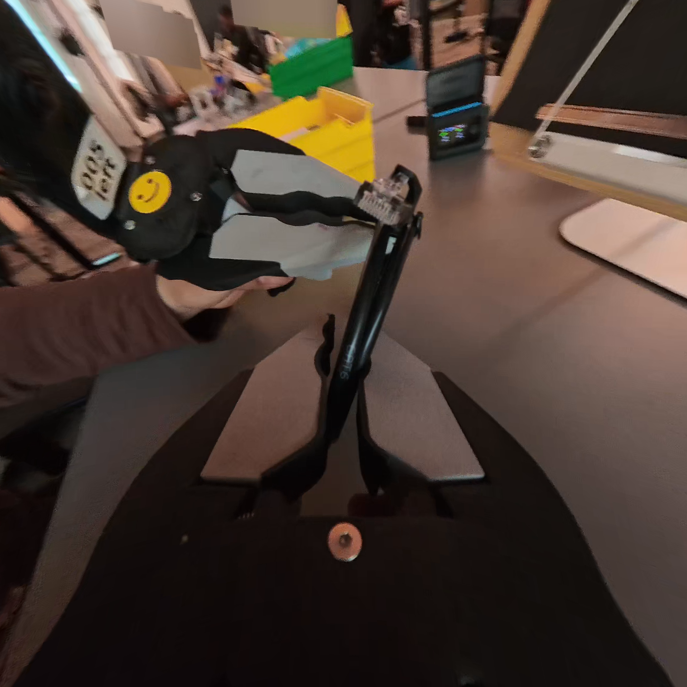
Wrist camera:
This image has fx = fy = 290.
From this vantage point, how far off is the yellow smiley sticker located at column 149, row 191? Round it. Spell it out.
sixteen centimetres
i need the depth for the yellow bin located at column 334, row 130
Round it. Spell it out.
thirty centimetres
Which is nearer in depth, the green bin located at column 312, row 70 or the monitor stand located at column 632, row 241?
the monitor stand
what's the real distance pixel column 89, row 101 to the yellow smiley sticker located at column 149, row 191
Round it. Spell it out.
six hundred ninety-three centimetres
Distance of the tabletop located at column 520, row 334 from the lens? Round it. Spell it out.
twenty centimetres
Does pixel column 74, row 240 appear closer to the camera than pixel column 411, row 286 in this picture? (Y/N)
N
